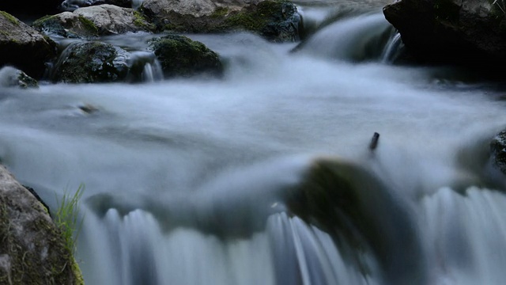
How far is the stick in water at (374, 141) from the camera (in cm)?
460.2
